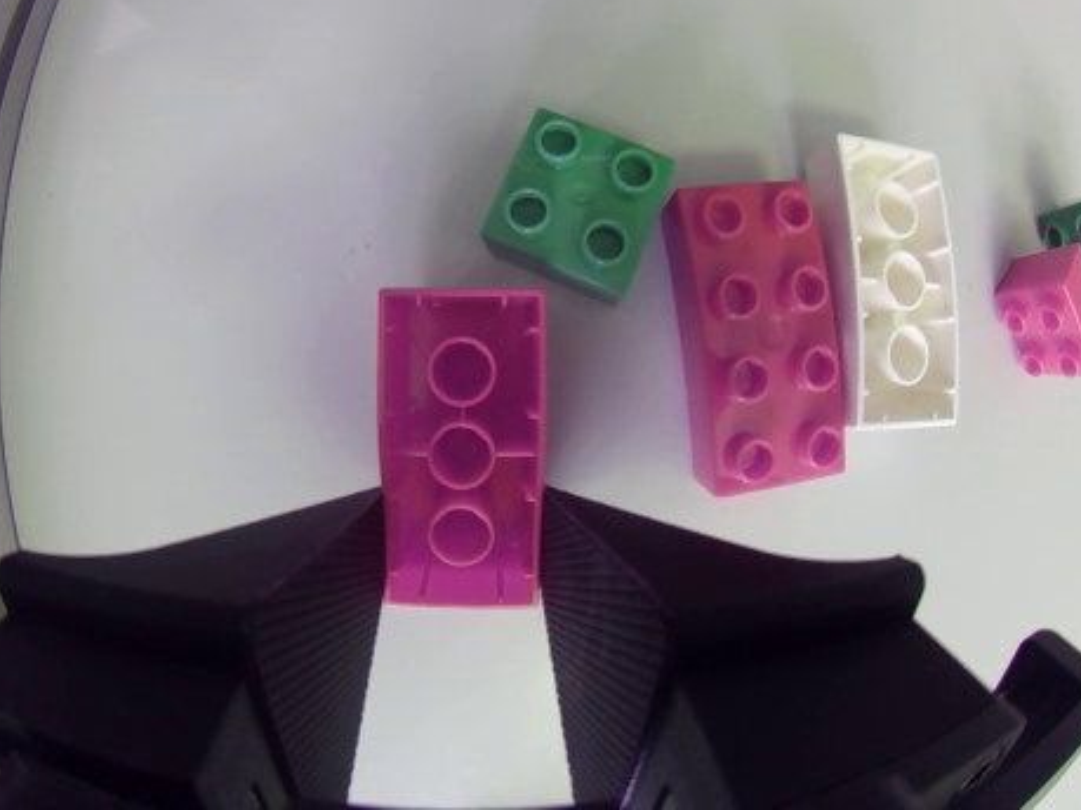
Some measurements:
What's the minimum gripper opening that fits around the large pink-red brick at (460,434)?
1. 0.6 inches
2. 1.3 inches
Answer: 2
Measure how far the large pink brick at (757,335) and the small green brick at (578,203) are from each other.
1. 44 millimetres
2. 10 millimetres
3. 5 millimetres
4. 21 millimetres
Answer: 1
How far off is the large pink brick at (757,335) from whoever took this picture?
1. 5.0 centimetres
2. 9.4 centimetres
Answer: 2
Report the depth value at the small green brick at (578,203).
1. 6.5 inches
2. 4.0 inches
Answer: 2
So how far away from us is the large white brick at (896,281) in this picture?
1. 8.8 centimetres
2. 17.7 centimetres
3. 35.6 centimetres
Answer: 1
